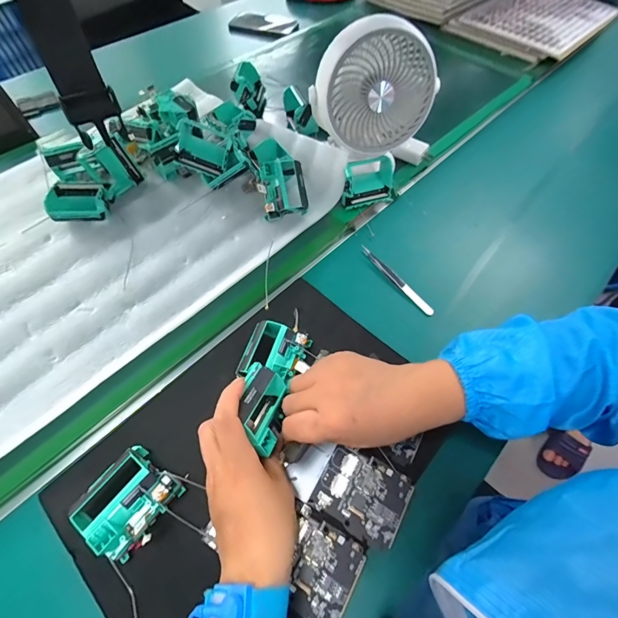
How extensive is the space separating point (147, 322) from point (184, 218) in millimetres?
164

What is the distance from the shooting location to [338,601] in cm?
28.2

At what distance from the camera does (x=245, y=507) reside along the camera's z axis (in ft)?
0.834

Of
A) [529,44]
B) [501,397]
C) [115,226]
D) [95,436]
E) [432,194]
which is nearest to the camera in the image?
[501,397]

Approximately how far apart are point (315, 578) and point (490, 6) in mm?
1173

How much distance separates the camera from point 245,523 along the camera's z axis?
0.250 meters

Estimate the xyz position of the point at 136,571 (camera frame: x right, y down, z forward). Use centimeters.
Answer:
(-14.3, 21.7, 29.4)

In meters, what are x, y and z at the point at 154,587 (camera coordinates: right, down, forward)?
(-0.126, 0.227, 0.289)

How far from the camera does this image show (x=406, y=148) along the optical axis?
0.553 m

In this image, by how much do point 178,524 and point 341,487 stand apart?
145 millimetres

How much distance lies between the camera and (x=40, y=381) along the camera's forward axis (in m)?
0.369

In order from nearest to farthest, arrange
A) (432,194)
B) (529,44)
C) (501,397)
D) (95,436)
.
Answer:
(501,397)
(95,436)
(529,44)
(432,194)

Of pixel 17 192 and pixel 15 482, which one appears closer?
pixel 15 482

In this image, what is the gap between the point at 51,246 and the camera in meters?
0.466

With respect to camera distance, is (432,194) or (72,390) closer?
(72,390)

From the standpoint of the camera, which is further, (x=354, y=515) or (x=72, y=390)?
(x=72, y=390)

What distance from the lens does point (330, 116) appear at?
432 millimetres

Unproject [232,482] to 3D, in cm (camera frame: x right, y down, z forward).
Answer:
(-5.6, 12.7, 26.0)

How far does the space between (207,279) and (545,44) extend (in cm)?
88.3

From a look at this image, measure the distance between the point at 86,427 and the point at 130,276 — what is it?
178 mm

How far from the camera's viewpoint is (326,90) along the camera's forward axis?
0.418 meters

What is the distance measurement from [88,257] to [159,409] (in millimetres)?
230

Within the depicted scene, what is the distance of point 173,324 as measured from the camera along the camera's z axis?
0.409 m
